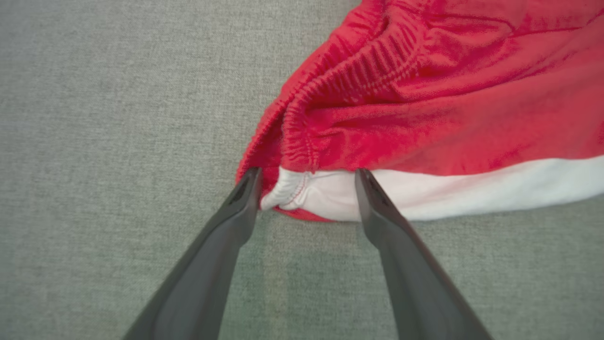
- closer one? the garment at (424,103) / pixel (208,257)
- Pixel (208,257)
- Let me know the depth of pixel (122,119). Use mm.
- Roughly 117mm
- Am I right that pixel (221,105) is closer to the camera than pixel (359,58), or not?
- No
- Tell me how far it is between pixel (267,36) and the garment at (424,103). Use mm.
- Roughly 94mm
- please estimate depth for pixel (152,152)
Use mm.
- Roughly 113mm
